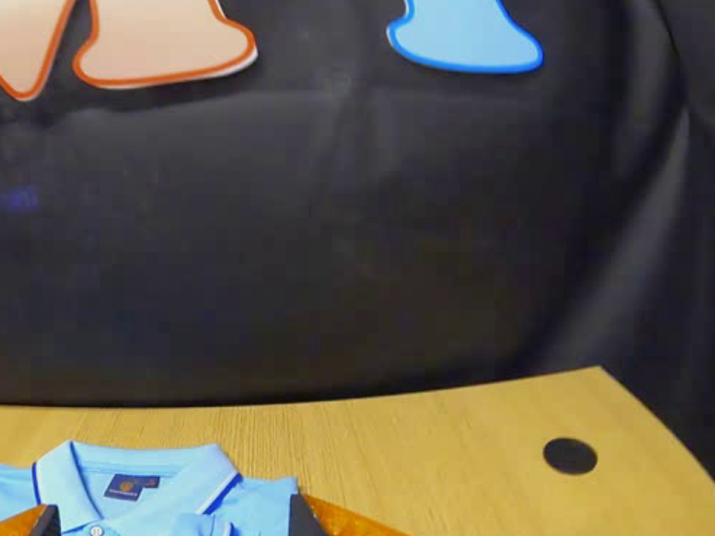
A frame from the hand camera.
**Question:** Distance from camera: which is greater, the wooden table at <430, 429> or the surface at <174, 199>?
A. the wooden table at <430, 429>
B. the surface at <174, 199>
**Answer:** A

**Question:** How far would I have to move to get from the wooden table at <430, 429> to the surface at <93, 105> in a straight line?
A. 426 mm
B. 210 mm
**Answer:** A

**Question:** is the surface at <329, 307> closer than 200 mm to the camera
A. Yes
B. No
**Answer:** B

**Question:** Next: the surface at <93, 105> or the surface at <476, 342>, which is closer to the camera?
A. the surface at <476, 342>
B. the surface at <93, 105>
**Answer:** B

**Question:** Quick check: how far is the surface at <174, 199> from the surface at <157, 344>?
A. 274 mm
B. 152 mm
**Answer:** B

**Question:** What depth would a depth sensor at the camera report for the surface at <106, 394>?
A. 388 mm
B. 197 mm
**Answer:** A

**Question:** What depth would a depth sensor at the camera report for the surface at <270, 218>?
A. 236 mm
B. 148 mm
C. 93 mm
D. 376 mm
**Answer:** D

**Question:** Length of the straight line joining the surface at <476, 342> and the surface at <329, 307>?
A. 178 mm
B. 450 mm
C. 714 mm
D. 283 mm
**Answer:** A

